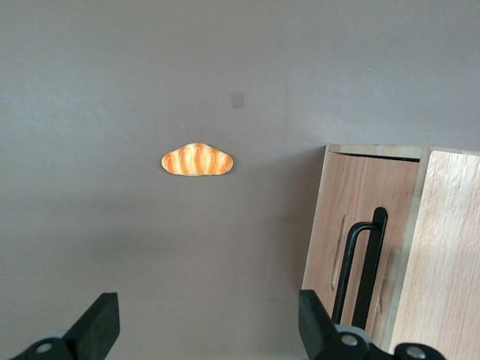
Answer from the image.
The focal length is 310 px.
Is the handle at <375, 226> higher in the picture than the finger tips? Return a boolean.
true
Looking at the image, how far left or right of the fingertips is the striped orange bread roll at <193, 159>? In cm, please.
left: 5.4 cm
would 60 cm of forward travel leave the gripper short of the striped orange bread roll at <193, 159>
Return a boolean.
false
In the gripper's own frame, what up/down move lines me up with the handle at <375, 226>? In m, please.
down: 0.029 m
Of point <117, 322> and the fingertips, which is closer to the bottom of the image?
point <117, 322>
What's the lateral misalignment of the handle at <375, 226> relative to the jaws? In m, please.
right: 0.182 m
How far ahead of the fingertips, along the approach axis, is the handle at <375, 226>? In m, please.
0.187 m
